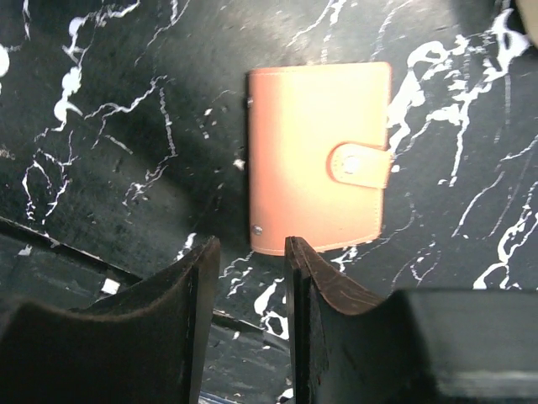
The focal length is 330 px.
the card holder at pixel <320, 160> width (real): 8.1 centimetres
